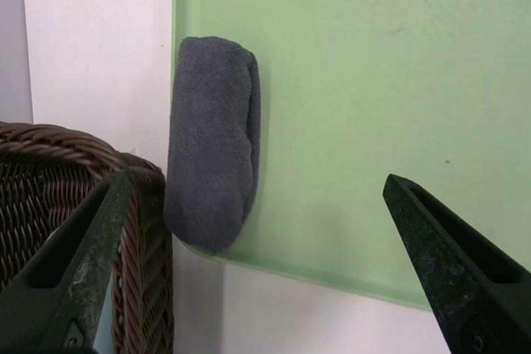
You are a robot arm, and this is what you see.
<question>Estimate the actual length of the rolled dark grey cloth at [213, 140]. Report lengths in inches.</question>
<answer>5.0</answer>
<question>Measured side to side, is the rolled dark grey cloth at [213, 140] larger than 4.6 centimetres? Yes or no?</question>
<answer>Yes</answer>
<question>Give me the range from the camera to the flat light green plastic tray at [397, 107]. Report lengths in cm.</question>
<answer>19.8</answer>
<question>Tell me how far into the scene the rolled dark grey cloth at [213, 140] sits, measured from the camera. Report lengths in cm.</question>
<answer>19.9</answer>
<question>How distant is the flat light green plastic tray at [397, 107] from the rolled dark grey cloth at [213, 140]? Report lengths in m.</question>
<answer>0.109</answer>
